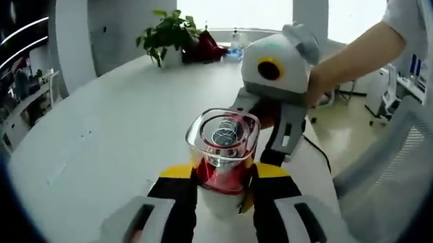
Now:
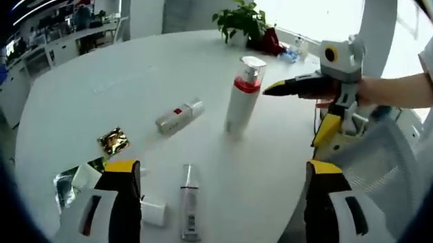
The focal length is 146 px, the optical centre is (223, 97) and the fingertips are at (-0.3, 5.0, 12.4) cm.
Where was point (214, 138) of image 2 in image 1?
[201, 230]
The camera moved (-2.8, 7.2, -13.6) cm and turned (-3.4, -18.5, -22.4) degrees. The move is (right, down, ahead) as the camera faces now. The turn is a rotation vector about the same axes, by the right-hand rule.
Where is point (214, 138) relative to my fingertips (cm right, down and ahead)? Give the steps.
Same point in image 1: (201, 230)
Lens distortion: too large to triangulate
Estimated depth ≈ 29.4 cm
Right of the camera = (x - centre x) * depth / focal length = (214 - 223) * 29.4 / 146 = -1.8 cm
Down from the camera = (y - centre y) * depth / focal length = (138 - 97) * 29.4 / 146 = 8.3 cm
From the fingertips = (right, down, depth) - fingertips = (-1.8, 8.3, 29.4) - (-0.3, 5.0, 12.4) = (-1.5, 3.3, 17.0) cm
Would the fingertips close on that exact spot? no
